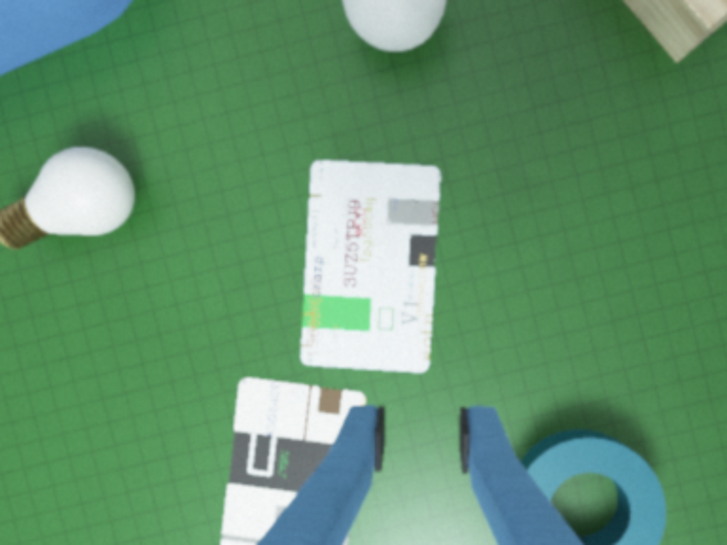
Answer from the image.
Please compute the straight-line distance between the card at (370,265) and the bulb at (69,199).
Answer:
116 millimetres.
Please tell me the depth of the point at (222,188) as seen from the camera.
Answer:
281 millimetres.
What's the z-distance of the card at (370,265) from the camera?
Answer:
269 millimetres.
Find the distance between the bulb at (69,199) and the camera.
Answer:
253 millimetres.
